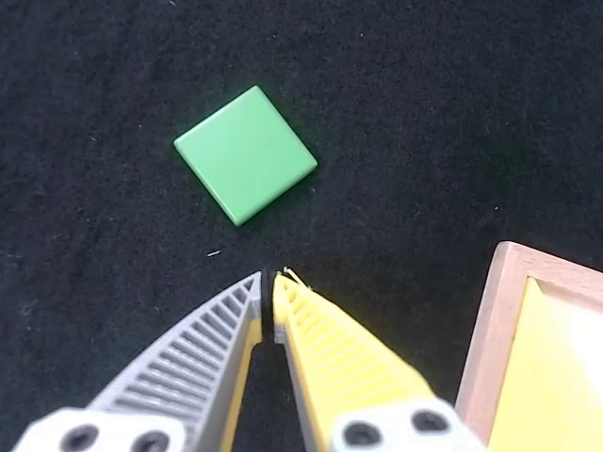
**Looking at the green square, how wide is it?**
3.5 cm.

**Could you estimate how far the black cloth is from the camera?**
14.9 cm.

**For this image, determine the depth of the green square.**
14.4 cm.

